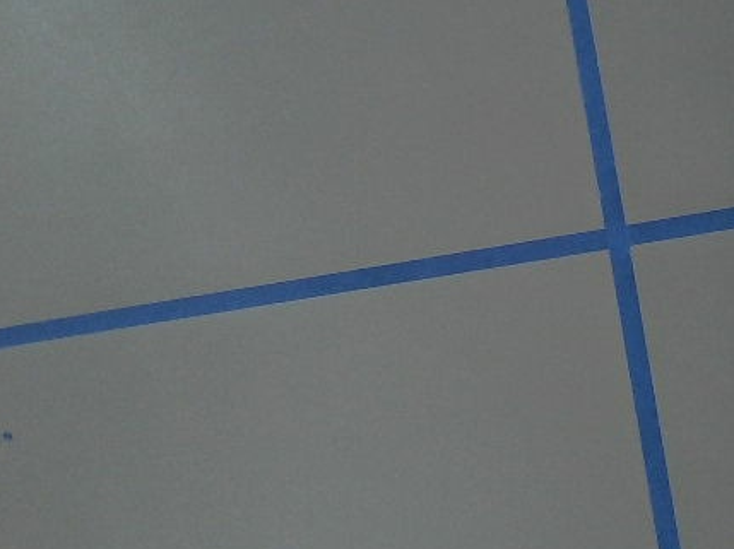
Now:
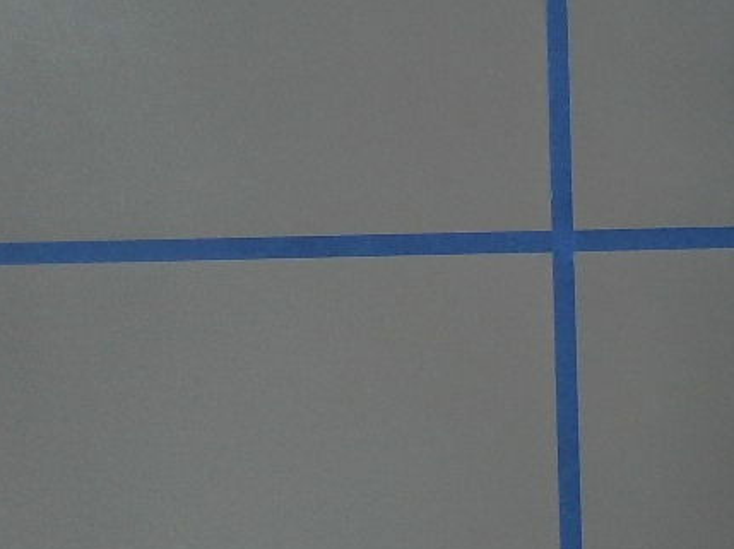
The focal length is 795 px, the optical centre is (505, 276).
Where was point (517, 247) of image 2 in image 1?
[574, 249]
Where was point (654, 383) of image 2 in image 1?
[726, 363]
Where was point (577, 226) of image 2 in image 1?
[629, 221]
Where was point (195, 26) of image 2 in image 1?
[249, 89]
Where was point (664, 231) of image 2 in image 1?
[715, 213]
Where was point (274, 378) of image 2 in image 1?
[364, 404]
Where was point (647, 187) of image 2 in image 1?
[692, 173]
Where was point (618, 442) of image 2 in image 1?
[698, 424]
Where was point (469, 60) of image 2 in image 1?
[503, 79]
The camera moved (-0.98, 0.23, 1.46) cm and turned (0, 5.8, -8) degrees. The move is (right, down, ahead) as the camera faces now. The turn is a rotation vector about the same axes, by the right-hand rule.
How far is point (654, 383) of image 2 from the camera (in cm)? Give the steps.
Match in image 1: (726, 363)
Lens distortion: small
With the camera's turn undone = (726, 363) rotated by (0, -5.8, 8) degrees = (628, 385)
Shift in x = 628 - 654 = -26 px
Pixels from centre = 628 - 505 = 123 px
Depth = (focal length * move right - pixels from centre * move ahead) / shift = (795 * (-0.98) - 123 * 1.46) / (-26) = (-779.1 - 179.58) / (-26) = -958.68 / (-26) = 36.9 cm
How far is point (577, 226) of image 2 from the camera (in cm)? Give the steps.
Match in image 1: (629, 221)
Lens distortion: small
With the camera's turn undone = (629, 221) rotated by (0, -5.8, 8) degrees = (554, 234)
Shift in x = 554 - 577 = -23 px
Pixels from centre = 554 - 505 = 49 px
Depth = (focal length * move right - pixels from centre * move ahead) / shift = (795 * (-0.98) - 49 * 1.46) / (-23) = (-779.1 - 71.54) / (-23) = -850.64 / (-23) = 37.0 cm
